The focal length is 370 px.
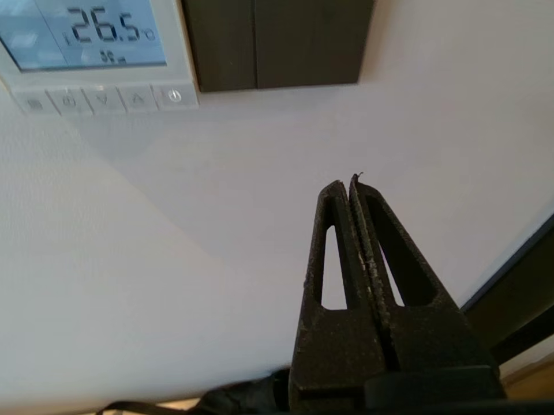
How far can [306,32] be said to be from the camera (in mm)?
176

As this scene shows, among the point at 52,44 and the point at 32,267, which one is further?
the point at 32,267

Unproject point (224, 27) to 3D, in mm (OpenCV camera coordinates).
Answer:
(-24, -82, 170)

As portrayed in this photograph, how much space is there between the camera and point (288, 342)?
1.634 ft

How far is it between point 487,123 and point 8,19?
263 mm

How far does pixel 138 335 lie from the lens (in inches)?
16.16

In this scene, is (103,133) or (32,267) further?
(32,267)

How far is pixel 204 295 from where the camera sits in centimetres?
36.2

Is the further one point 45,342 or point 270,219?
point 45,342

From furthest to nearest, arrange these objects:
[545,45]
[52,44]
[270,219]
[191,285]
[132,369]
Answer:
[132,369] → [191,285] → [270,219] → [545,45] → [52,44]

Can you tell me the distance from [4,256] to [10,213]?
50mm

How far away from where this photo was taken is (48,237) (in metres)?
0.272

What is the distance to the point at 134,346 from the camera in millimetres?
432

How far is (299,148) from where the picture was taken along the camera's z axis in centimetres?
23.8

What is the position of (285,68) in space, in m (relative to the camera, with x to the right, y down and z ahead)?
(0.005, -0.070, 0.189)

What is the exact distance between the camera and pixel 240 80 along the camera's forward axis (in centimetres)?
19.0

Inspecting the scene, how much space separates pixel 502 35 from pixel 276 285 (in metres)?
0.272

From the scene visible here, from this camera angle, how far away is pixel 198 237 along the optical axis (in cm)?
29.1

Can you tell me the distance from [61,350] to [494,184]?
0.463 meters

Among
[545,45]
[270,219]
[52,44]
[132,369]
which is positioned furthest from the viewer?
[132,369]

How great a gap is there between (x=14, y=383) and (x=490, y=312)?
642 millimetres

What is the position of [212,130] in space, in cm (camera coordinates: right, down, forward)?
(-3.7, -4.5, 21.9)

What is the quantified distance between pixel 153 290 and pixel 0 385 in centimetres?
30.2
